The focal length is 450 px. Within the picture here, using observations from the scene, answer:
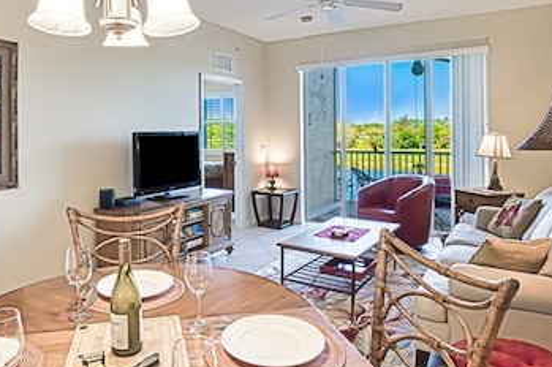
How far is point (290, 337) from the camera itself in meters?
1.32

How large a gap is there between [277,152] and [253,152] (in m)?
0.40

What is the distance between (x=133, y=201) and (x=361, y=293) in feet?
6.84

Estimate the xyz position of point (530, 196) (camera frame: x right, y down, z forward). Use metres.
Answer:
(2.71, 0.10, 5.43)

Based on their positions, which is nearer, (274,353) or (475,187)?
(274,353)

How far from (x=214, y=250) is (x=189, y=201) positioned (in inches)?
30.1

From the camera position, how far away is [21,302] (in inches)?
59.0

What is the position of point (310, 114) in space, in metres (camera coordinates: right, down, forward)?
(0.48, -1.04, 6.73)

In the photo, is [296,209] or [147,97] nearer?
[147,97]

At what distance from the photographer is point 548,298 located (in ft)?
7.97

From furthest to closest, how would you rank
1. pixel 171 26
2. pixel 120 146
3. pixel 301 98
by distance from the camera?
pixel 301 98
pixel 120 146
pixel 171 26

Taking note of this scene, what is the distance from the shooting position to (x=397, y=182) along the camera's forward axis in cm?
584

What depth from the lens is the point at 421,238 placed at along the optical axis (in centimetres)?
522

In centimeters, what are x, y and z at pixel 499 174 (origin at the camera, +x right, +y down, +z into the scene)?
(247, -14, 556)

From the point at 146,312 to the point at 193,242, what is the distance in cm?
324

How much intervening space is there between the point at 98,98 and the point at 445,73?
438cm

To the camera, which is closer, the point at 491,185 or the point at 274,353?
the point at 274,353

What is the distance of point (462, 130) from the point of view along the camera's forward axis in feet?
19.5

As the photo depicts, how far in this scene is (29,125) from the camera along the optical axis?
126 inches

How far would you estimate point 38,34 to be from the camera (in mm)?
3222

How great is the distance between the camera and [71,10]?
133 cm

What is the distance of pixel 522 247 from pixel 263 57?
483cm

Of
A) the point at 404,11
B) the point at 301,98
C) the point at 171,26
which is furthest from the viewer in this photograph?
the point at 301,98
